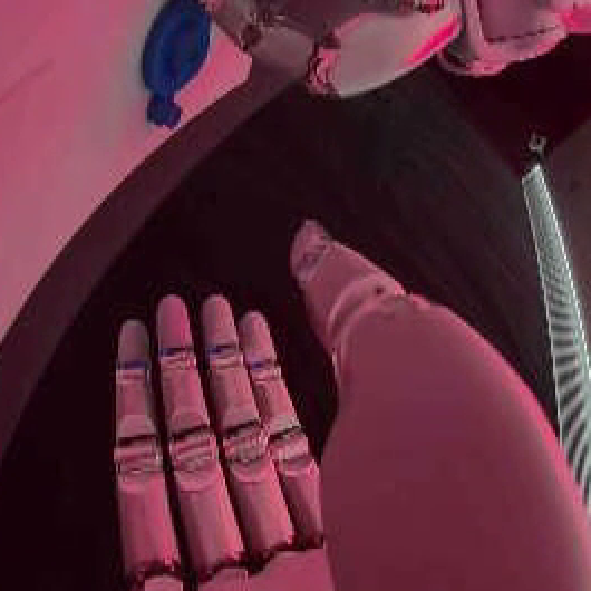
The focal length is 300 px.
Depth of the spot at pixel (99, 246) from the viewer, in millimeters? ~233mm
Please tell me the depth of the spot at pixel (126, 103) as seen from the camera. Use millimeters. ~177mm
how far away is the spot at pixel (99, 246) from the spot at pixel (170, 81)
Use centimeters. ~12cm
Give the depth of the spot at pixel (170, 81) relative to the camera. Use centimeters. ~19cm
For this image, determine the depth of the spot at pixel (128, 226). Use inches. ~11in
